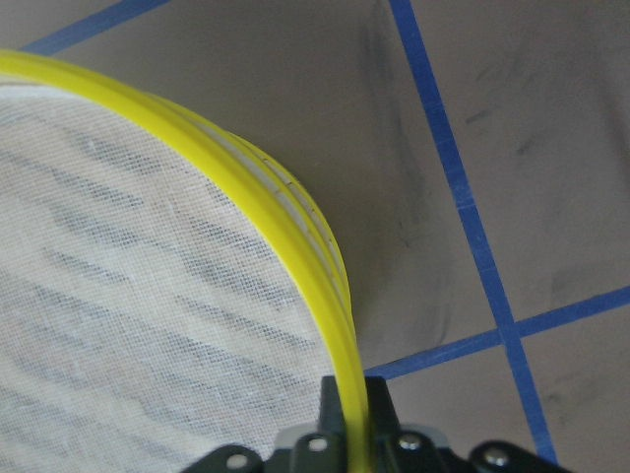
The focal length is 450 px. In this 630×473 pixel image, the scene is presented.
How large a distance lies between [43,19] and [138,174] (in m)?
0.150

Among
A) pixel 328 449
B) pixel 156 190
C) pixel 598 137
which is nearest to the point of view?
pixel 328 449

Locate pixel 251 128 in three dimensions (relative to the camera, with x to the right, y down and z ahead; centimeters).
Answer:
(-3.8, -5.7, 24.6)

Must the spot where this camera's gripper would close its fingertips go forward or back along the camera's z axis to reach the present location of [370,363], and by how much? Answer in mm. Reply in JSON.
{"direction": "forward", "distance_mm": 105}

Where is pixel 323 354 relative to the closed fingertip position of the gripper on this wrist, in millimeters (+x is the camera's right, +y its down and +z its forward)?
(-10, -16, 7)

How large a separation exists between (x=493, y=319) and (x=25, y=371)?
0.746ft

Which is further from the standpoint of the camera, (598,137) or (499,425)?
(499,425)

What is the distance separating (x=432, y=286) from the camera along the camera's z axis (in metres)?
0.255

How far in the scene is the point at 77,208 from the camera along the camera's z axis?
0.167 m

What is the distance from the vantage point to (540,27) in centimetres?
22.8

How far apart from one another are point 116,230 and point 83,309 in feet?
0.116

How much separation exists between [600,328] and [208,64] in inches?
10.20

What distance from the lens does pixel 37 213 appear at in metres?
0.168

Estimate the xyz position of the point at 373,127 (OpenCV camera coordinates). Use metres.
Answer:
(0.028, -0.056, 0.242)

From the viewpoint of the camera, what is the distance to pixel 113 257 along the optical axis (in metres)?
0.171

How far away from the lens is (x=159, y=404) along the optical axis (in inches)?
7.05

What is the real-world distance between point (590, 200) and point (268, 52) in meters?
0.187

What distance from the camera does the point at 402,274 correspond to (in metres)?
0.255

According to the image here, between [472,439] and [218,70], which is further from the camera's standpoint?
[472,439]

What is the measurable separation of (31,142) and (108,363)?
8.7 centimetres

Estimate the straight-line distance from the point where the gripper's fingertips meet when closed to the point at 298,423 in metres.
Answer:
0.028

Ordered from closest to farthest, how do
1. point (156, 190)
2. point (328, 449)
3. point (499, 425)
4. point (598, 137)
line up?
point (328, 449), point (156, 190), point (598, 137), point (499, 425)

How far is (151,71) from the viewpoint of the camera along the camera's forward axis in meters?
0.244

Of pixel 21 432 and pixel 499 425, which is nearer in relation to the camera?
pixel 21 432

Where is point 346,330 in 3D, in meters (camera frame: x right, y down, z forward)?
(0.007, 0.028, 0.132)

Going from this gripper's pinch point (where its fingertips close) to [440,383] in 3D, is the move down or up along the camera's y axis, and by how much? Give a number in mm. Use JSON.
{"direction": "down", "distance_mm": 27}

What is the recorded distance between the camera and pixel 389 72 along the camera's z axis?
9.31 inches
